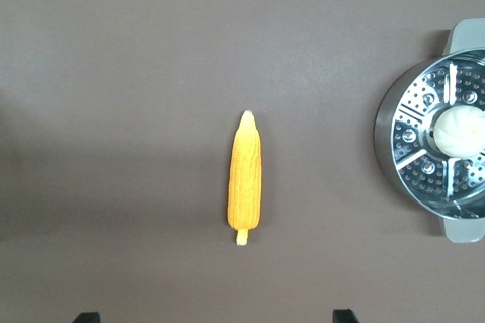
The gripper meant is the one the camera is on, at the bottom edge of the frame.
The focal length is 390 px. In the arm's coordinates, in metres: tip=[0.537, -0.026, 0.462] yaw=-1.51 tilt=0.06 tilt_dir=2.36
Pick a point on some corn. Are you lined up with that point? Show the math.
Corn: pixel (245, 179)
Going straight down, the gripper lands at: (247, 169)
Gap right in the image ≈ -0.003 m
Gap up in the image ≈ -0.014 m
Image right, in the arm's axes = (cos(yaw), sin(yaw)) = (cos(-1.51), sin(-1.51)) = (0.061, -0.998)
Image up, in the arm's axes = (-sin(yaw), cos(yaw)) = (0.998, 0.061)
Move = gap right × image right + gap up × image up = -0.003 × (0.061, -0.998) + (-0.014) × (0.998, 0.061) = (-0.014, 0.002) m
New position = tip + move = (0.537, -0.026) + (-0.014, 0.002) = (0.523, -0.024) m
Distance to move = √((-0.014)² + 0.002²) = 0.014 m
Lined up (within 0.02 m)? 0.014 < 0.02, so yes
